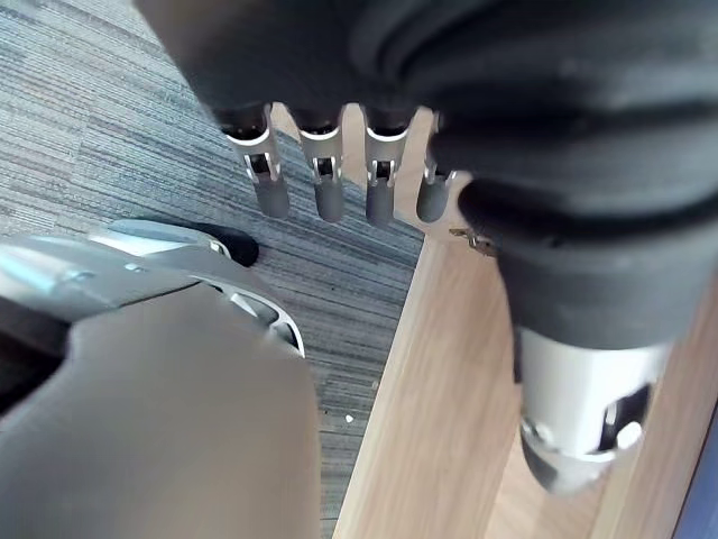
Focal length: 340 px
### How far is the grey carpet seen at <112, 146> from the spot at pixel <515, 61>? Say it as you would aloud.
twenty-five inches

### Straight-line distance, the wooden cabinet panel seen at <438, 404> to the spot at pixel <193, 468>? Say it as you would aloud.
twenty-six inches

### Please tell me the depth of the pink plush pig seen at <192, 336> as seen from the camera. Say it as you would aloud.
not found

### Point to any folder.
can't see any folder

